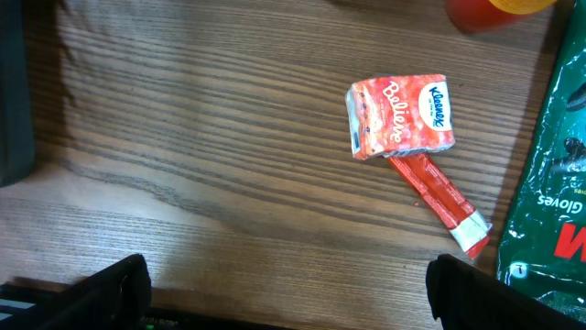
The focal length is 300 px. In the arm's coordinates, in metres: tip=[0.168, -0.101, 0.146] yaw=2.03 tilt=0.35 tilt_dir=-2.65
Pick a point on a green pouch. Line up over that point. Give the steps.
Green pouch: pixel (542, 250)
Where the gripper would land: (294, 186)
Gap right in the picture ≈ 0.207 m
Gap up in the picture ≈ -0.050 m
Picture right, in the arm's axes = (cos(yaw), sin(yaw)) = (cos(2.03), sin(2.03)) = (-0.443, 0.896)
Picture up, in the arm's axes = (-sin(yaw), cos(yaw)) = (-0.896, -0.443)
Move = gap right × picture right + gap up × picture up = 0.207 × (-0.443, 0.896) + (-0.050) × (-0.896, -0.443) = (-0.047, 0.208) m
New position = tip + move = (0.168, -0.101) + (-0.047, 0.208) = (0.121, 0.107) m
Distance to move = √((-0.047)² + 0.208²) = 0.213 m
Lined up already (within 0.02 m)? 0.213 ≥ 0.02, so no
